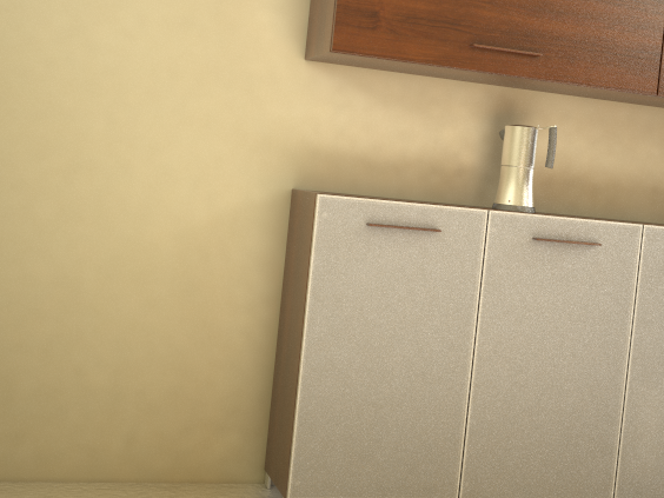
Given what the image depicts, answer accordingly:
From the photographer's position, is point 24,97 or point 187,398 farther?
point 187,398

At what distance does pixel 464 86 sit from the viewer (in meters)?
3.68

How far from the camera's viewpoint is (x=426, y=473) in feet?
11.2

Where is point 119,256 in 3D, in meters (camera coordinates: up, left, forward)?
(-0.02, 0.69, 3.42)

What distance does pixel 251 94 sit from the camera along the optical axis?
11.4 ft

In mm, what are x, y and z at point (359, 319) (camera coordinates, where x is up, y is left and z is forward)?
(-222, -88, 3302)

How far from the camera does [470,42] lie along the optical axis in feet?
10.9

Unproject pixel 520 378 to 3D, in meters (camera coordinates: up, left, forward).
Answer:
(-0.43, -0.63, 3.47)

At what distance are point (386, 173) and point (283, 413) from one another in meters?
0.90

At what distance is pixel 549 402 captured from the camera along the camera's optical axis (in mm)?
3509

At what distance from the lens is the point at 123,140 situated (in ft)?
11.1

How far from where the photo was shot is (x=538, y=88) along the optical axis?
3671 mm

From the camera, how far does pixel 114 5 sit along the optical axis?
3340 mm

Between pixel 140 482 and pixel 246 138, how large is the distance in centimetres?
119

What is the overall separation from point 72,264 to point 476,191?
1419 mm

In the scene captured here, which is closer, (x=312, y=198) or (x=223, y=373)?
(x=312, y=198)

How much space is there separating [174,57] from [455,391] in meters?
1.42

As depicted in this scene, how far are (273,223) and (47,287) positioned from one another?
0.76m

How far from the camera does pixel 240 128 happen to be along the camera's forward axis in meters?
3.49

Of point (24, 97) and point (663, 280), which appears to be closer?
point (24, 97)

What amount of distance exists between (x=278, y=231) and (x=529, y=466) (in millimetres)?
1156
